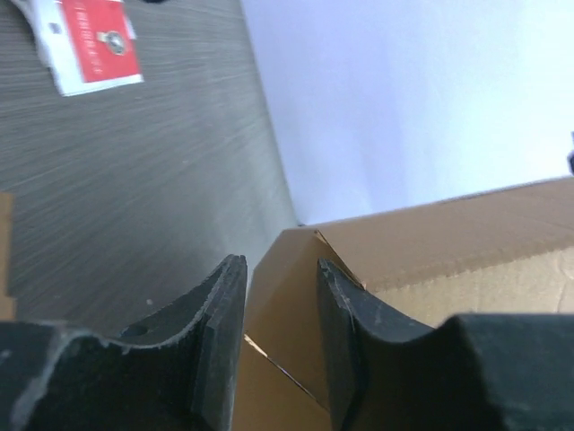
Query: Using clock directions with 12 straight ahead, is the box near x=489, y=251 nearer 3 o'clock or 9 o'clock for someone behind the camera facing the same way?
Result: 3 o'clock
Query: To slide the box near x=489, y=251 to the nearest side edge of the photo, which way should it move, right or left?
Result: Right
